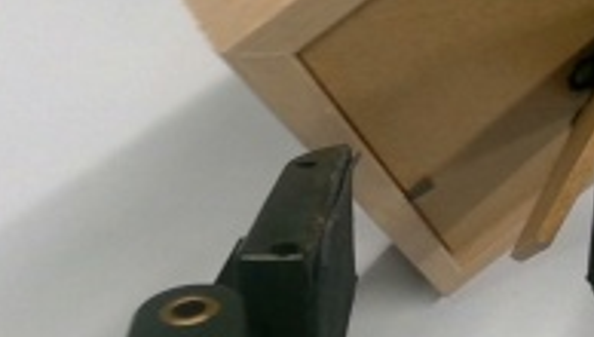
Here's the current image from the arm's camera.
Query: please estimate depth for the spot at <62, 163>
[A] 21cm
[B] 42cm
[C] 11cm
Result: A
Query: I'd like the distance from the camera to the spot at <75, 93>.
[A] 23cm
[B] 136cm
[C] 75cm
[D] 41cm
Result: A
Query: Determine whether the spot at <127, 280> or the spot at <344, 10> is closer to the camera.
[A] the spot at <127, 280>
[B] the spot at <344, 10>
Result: B
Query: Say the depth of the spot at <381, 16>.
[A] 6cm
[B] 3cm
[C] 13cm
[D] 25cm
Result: C
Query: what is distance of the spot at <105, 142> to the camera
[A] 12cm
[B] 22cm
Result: B
